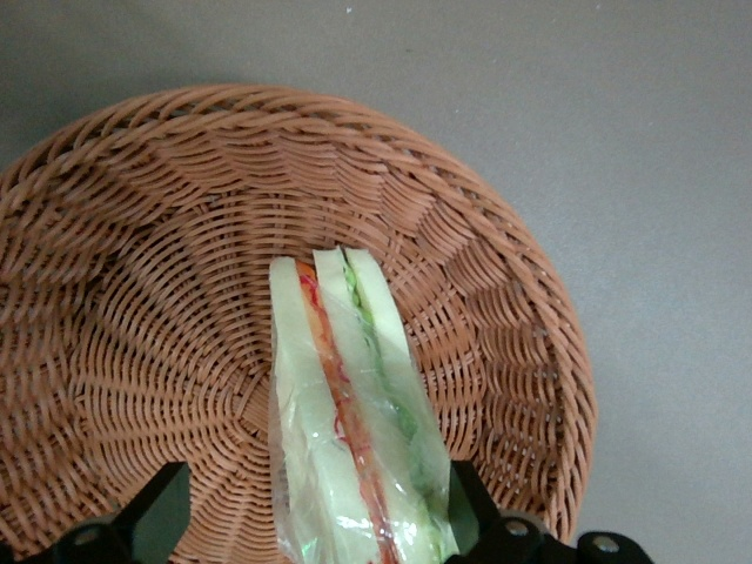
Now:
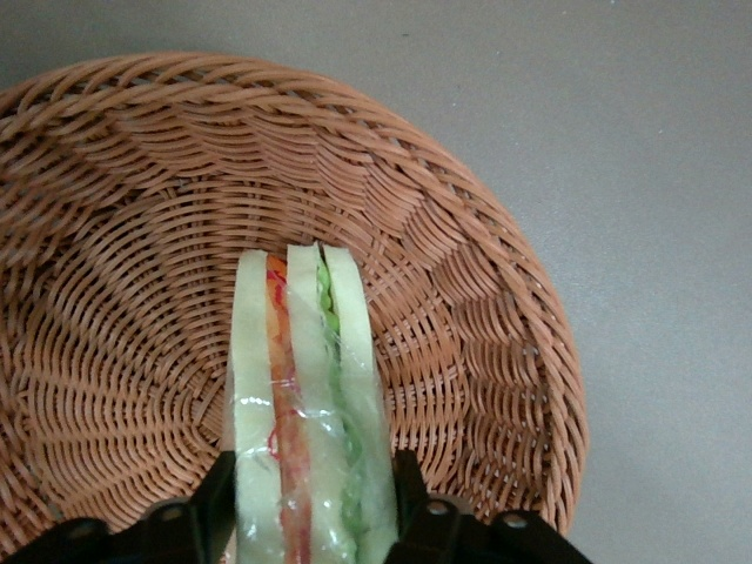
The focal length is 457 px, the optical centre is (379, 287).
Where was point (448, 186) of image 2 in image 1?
[457, 188]
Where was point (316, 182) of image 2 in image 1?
[335, 191]
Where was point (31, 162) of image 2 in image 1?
[83, 190]
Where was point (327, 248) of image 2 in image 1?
[348, 250]
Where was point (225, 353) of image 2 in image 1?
[261, 351]
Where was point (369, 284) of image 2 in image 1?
[388, 281]
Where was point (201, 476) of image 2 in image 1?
[243, 466]
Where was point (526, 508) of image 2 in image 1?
[544, 477]
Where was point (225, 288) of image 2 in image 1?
[257, 292]
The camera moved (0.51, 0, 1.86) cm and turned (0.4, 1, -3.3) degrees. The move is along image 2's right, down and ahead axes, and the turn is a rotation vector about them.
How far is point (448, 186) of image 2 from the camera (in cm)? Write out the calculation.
In image 1: (457, 188)
Lens distortion: small
Corrected for the turn = (457, 188) rotated by (-0.4, -1, 3.3) degrees = (454, 196)
Parallax in y = 196 - 186 = 10 px
Pixels from centre = 196 - 287 = -91 px
Depth = (focal length × move down - pixels from centre × move ahead) / parallax = (457 × 0 - (-91) × 1.86) / 10 = (0 - (-169.26)) / 10 = 169.26 / 10 = 16.9 cm
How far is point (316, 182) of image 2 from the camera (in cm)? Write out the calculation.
In image 1: (335, 191)
Lens distortion: small
Corrected for the turn = (335, 191) rotated by (-0.4, -1, 3.3) degrees = (333, 192)
Parallax in x = 333 - 316 = 17 px
Pixels from centre = 333 - 379 = -46 px
Depth = (focal length × move right - pixels from centre × move ahead) / parallax = (457 × 0.51 - (-46) × 1.86) / 17 = (233.07 - (-85.56)) / 17 = 318.63 / 17 = 18.7 cm
